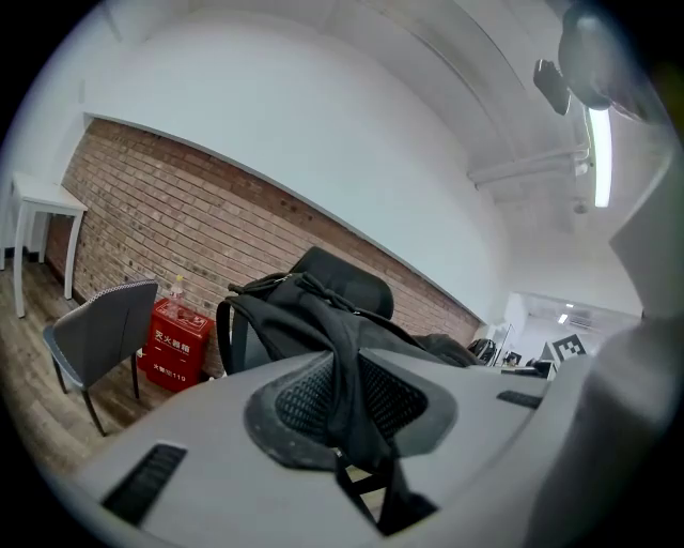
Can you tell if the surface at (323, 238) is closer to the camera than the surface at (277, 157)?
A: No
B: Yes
A: No
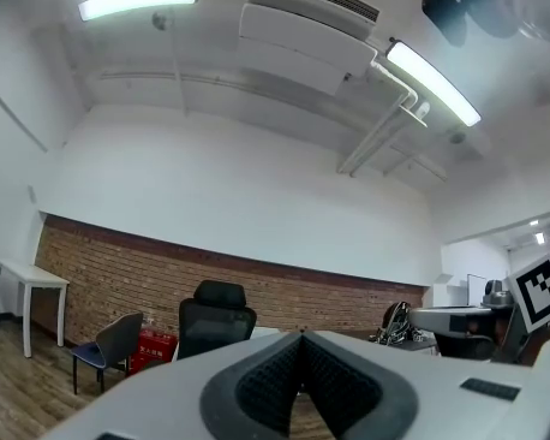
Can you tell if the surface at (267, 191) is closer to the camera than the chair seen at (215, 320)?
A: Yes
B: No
B: No
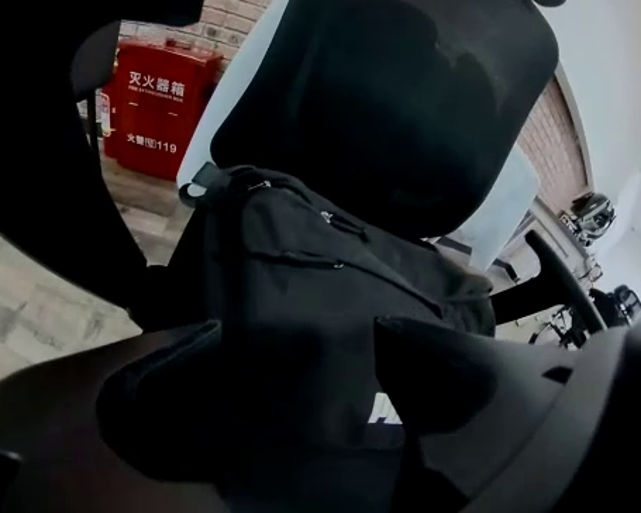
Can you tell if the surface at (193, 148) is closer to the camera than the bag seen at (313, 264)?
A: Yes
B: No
B: No
